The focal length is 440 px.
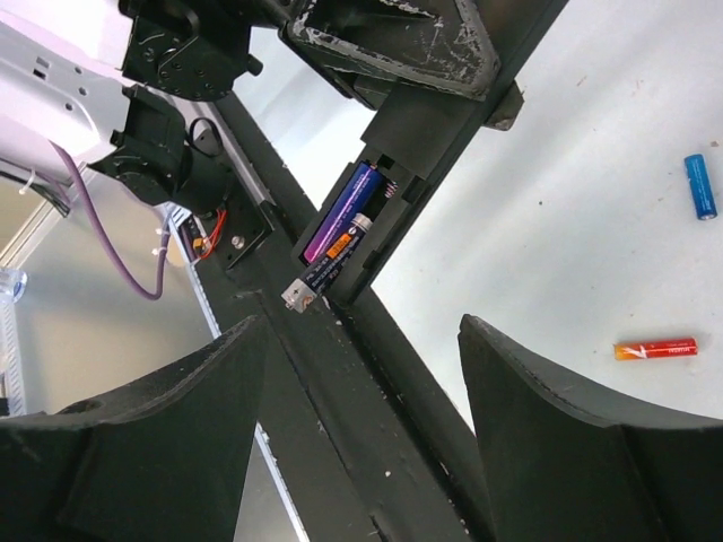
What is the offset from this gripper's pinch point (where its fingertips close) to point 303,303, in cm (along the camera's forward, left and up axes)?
(1.2, 2.2, 0.6)

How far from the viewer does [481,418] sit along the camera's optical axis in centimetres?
12.1

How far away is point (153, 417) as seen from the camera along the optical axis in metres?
0.070

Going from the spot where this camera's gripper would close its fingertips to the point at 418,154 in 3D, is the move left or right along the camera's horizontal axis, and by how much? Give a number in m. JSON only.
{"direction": "right", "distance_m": 0.019}

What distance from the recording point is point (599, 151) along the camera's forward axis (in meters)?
0.321

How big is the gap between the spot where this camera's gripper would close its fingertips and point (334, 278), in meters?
0.023

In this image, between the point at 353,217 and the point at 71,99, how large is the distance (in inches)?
12.21

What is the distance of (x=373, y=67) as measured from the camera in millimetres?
155

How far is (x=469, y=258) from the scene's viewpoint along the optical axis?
351 mm

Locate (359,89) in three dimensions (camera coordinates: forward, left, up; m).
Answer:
(0.194, 0.003, 0.081)

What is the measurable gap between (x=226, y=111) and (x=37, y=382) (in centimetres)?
46.9

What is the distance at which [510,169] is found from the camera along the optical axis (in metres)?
0.353

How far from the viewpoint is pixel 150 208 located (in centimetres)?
58.9

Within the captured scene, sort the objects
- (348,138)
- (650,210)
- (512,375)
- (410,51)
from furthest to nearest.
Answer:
1. (348,138)
2. (650,210)
3. (410,51)
4. (512,375)

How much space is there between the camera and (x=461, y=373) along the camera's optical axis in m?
0.331

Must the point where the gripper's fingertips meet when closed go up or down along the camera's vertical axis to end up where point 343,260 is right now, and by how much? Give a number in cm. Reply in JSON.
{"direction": "up", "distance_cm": 2.2}

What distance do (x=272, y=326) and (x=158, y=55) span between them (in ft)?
0.818

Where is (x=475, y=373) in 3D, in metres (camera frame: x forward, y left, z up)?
(0.128, -0.031, -0.029)

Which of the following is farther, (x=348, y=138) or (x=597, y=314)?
(x=348, y=138)

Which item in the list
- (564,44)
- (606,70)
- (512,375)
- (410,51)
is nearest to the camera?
(512,375)

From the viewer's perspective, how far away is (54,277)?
67.7 centimetres

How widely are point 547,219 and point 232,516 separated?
29.3cm

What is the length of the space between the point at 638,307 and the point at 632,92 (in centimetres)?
16.1

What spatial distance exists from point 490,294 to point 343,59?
0.222m

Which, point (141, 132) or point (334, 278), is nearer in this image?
point (334, 278)

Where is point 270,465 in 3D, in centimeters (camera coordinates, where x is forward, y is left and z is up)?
(39.0, 8.5, -17.0)

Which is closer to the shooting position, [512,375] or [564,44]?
[512,375]
